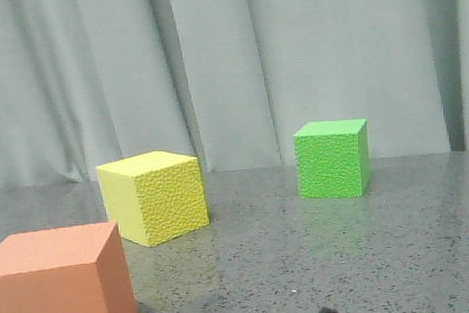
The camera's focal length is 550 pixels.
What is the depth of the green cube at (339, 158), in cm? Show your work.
True size ~ 6.8 cm
Edge pixels: (298, 161), (368, 157)
Apparent size = sqrt((368 - 298)**2 + (161 - 157)**2) = 70 px
Distance = focal length * true size / apparent size = 550 * 6.8 / 70 = 53.4 cm
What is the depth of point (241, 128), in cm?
62.7
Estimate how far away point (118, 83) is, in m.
0.61
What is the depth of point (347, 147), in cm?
49.4
